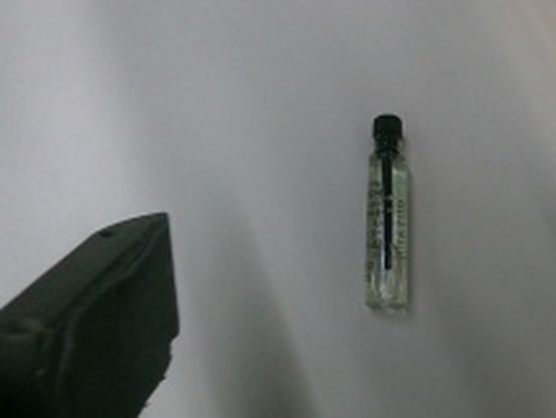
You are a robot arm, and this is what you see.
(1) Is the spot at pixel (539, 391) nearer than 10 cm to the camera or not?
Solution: no
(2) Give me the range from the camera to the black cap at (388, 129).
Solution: About 14.7 cm from the camera.
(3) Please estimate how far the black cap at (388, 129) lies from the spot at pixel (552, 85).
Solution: Around 5.9 cm.
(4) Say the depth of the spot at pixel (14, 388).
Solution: Depth: 6.5 cm.
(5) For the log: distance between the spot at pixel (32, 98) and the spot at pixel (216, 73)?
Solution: roughly 4.9 cm
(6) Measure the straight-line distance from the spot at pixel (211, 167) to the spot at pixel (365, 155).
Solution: Roughly 4.2 cm.
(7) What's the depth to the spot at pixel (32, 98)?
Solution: The camera is 16.0 cm from the spot at pixel (32, 98).
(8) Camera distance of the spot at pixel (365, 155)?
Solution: Roughly 15.3 cm from the viewpoint.
